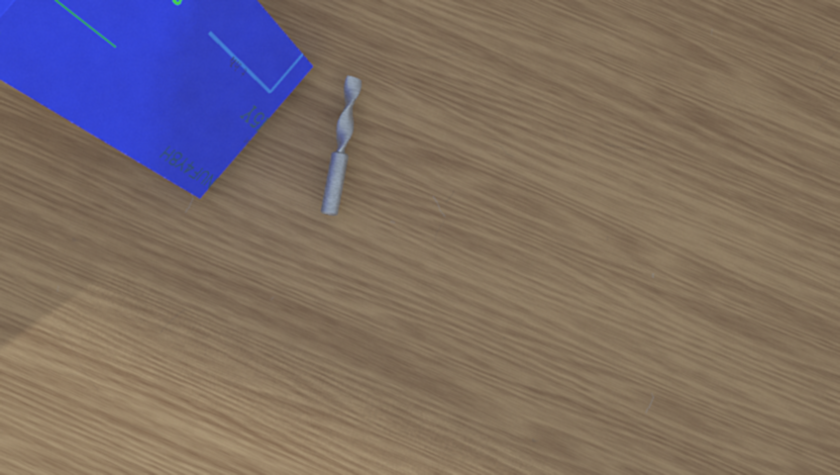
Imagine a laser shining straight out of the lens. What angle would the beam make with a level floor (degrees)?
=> 87
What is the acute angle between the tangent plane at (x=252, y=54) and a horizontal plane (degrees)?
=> 68
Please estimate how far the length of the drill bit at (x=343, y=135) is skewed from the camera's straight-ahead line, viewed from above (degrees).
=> 13
